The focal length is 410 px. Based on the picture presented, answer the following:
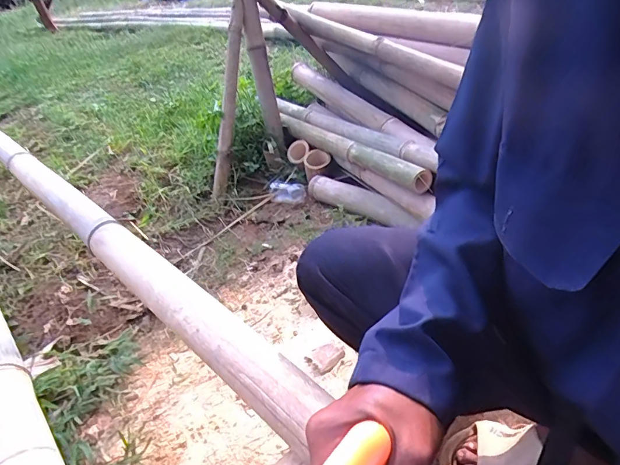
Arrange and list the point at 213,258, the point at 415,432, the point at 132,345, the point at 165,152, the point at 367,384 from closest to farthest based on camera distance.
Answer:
the point at 415,432, the point at 367,384, the point at 132,345, the point at 213,258, the point at 165,152

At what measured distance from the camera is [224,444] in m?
0.624

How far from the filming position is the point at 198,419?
66.5 cm

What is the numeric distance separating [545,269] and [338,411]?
0.514ft

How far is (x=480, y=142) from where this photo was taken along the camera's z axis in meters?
0.319

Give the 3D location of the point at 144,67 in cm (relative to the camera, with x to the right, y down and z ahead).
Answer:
(-80.2, -79.6, 197.9)

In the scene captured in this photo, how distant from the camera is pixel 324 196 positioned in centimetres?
109.2

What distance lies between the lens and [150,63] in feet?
6.648

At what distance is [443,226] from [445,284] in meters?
0.062

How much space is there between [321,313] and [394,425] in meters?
0.252

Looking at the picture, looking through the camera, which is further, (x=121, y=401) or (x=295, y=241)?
(x=295, y=241)

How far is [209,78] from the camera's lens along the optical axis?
171.9 centimetres

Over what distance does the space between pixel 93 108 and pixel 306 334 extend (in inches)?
58.53

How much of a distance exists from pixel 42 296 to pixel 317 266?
808mm

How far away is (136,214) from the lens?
117.0cm

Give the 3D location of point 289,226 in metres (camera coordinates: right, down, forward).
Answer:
(-0.055, -0.015, 1.084)

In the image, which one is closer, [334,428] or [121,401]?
[334,428]

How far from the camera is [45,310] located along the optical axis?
92.6 cm

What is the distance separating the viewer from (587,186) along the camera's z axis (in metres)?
0.226

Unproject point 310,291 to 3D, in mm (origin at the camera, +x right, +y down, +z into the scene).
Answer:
(0, 71, 493)

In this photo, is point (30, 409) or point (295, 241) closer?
point (30, 409)

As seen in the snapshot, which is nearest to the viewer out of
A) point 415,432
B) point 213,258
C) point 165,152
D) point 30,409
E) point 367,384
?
point 415,432

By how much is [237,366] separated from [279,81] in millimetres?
1187
